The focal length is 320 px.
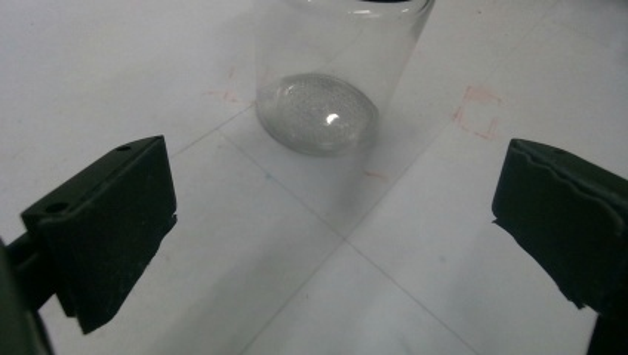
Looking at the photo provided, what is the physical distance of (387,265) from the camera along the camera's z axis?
14.7 cm

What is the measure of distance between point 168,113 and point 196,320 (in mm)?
114

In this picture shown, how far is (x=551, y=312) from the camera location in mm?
144

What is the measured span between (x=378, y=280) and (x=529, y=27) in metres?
0.289

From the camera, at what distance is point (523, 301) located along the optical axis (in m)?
0.146

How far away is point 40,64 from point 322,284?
207 millimetres

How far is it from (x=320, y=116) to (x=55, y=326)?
15.3cm

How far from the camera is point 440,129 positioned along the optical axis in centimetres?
20.1

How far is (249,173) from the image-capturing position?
165mm

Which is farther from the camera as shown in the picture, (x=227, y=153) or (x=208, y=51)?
(x=208, y=51)

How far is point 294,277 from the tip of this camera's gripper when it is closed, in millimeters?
58

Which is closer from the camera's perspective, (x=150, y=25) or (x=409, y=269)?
(x=409, y=269)

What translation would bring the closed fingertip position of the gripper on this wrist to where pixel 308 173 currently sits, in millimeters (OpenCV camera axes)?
(-8, 3, 62)

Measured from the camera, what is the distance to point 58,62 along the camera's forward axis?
7.56 inches

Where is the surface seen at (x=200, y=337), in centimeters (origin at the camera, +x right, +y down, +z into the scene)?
(-4.3, 6.1, 12.1)

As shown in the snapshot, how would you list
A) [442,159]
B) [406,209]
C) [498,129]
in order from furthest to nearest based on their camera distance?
[498,129] > [442,159] > [406,209]

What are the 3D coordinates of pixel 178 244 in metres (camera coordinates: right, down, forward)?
(-0.059, 0.029, 0.140)

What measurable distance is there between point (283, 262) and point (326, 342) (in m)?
0.037

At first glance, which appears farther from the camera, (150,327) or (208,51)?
(208,51)

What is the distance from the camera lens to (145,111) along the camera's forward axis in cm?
18.0

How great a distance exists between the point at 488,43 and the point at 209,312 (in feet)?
0.935

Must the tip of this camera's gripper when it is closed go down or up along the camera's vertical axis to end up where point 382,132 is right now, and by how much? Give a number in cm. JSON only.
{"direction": "up", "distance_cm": 2.3}

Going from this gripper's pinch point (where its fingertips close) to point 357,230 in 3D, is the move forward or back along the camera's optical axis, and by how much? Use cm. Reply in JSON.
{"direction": "forward", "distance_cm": 4.7}

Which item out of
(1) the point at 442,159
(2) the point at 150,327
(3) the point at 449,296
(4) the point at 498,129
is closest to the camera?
(2) the point at 150,327

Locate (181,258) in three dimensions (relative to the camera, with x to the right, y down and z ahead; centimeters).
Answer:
(-5.7, 3.4, 13.7)

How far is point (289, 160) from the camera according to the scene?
17.3cm

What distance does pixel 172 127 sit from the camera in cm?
17.5
